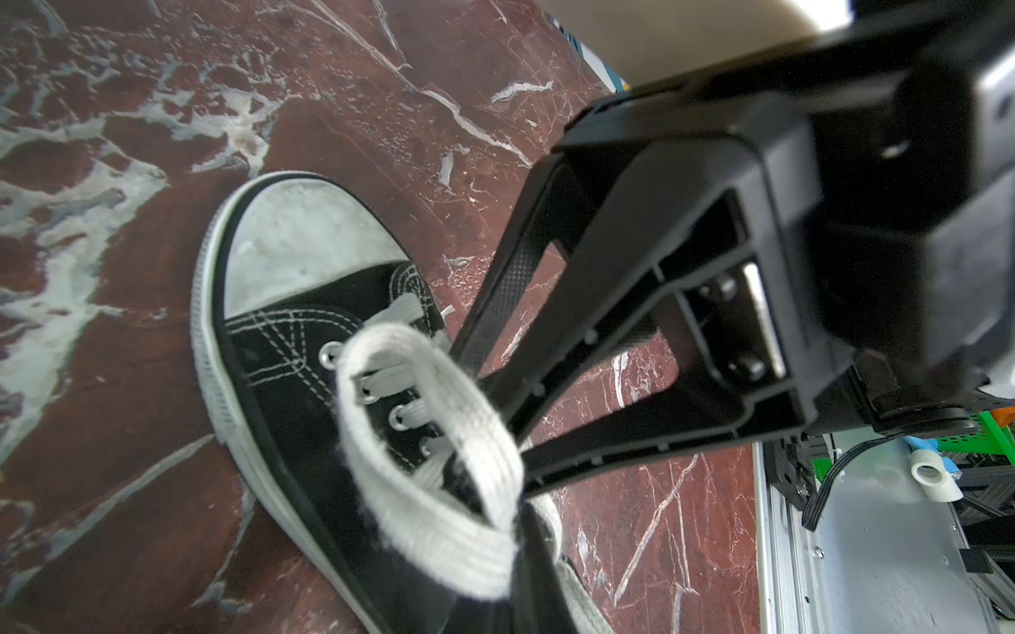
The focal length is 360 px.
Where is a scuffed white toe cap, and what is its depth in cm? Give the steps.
Position in the image: (308, 236)
Edges: (280, 180), (316, 287)
Size in the image = √((316 - 280)² + (287 - 180)²) = 113 px
Actual size ≈ 4.4 cm
Depth = focal length × actual size / size in the image = 360 × 4.4 / 113 = 14.0 cm
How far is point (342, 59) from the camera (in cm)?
23.6
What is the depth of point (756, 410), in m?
0.081
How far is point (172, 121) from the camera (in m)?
0.162
